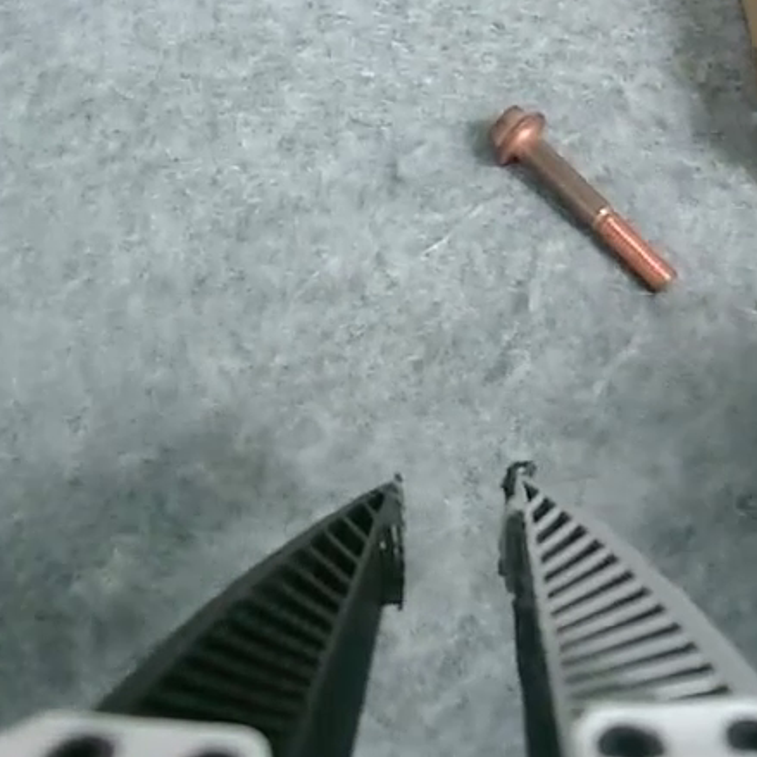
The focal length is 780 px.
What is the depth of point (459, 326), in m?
0.233
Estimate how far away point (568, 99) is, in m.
0.275
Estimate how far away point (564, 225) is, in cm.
25.1
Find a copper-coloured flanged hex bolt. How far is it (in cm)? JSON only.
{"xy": [514, 135], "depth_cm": 24.9}
